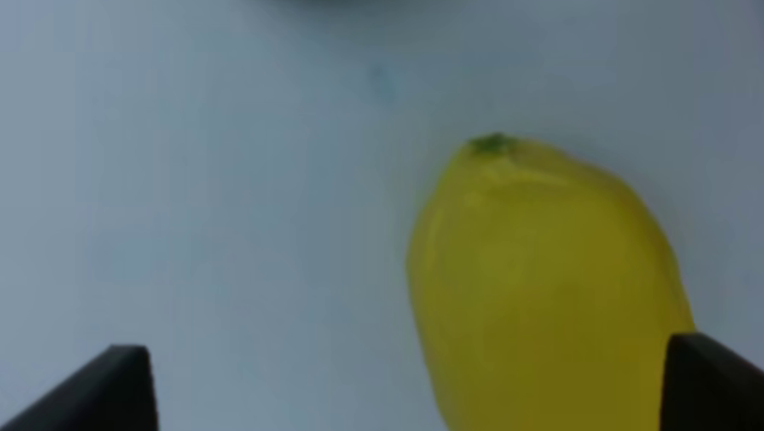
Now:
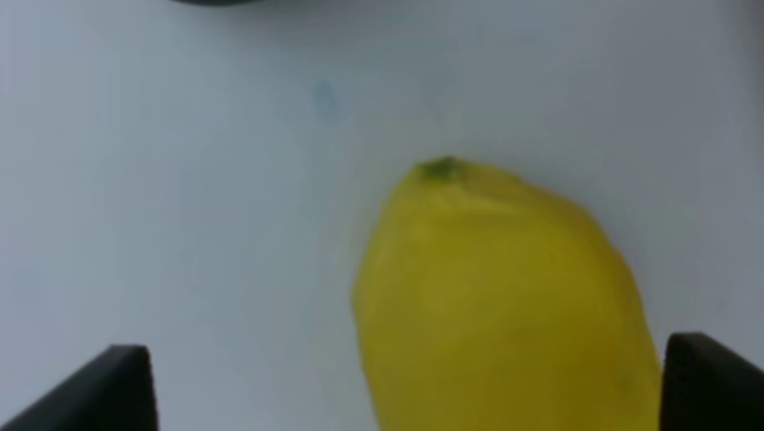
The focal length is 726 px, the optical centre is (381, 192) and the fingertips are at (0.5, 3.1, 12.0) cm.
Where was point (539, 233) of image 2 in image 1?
[582, 201]
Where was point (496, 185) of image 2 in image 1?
[542, 159]
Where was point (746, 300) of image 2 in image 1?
out of view
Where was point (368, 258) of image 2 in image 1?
[419, 229]
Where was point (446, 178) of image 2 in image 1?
[497, 152]
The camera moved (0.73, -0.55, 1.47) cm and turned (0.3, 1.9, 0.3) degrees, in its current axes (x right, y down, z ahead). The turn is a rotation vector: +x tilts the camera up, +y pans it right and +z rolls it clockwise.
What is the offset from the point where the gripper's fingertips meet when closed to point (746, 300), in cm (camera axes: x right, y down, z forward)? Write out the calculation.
Same point in image 1: out of view, so can't triangulate
Depth by eye ≈ 20.7 cm
Right of the camera = (x - centre x) × depth / focal length = (746 - 381) × 20.7 / 726 = 10.4 cm
Down from the camera = (y - centre y) × depth / focal length = (300 - 192) × 20.7 / 726 = 3.1 cm
From the fingertips = (right, down, depth) - fingertips = (10.4, 3.1, 20.7) - (0.5, 3.1, 12.0) = (9.9, 0.0, 8.7) cm
Is that point where the fingertips would close? no
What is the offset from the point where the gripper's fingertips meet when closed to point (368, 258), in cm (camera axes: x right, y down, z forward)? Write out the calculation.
Same point in image 1: (419, 229)
Lens distortion: small
Without the rotation = (419, 229) rotated by (-0.3, -1.9, -0.3) degrees = (395, 233)
Shift in x = 395 - 368 = 27 px
Pixels from centre = 395 - 381 = 14 px
Depth = (focal length × move right - pixels from centre × move ahead) / shift = (726 × 0.73 - 14 × 1.47) / 27 = (529.98 - 20.58) / 27 = 509.4 / 27 = 18.9 cm
Right of the camera = (x - centre x) × depth / focal length = (368 - 381) × 18.9 / 726 = -0.3 cm
Down from the camera = (y - centre y) × depth / focal length = (258 - 192) × 18.9 / 726 = 1.7 cm
From the fingertips = (right, down, depth) - fingertips = (-0.3, 1.7, 18.9) - (0.5, 3.1, 12.0) = (-0.8, -1.4, 6.9) cm
Is that point where the fingertips would close? no
